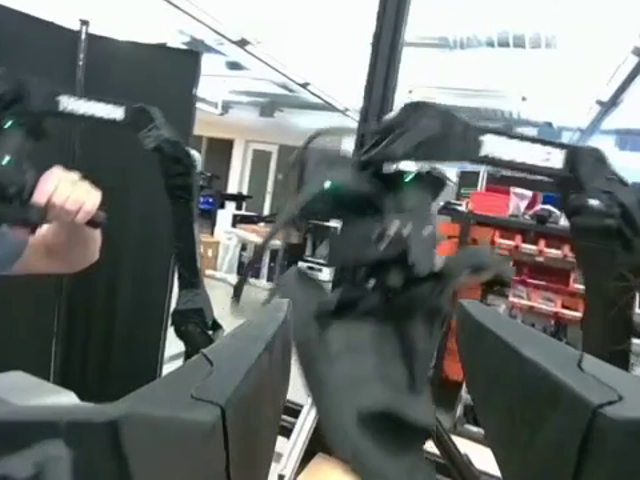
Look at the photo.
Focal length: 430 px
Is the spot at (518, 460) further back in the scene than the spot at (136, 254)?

no

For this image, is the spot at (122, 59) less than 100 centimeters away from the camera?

no

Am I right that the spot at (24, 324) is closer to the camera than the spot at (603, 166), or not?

no

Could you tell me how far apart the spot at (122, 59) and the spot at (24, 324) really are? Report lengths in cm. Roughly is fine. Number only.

120

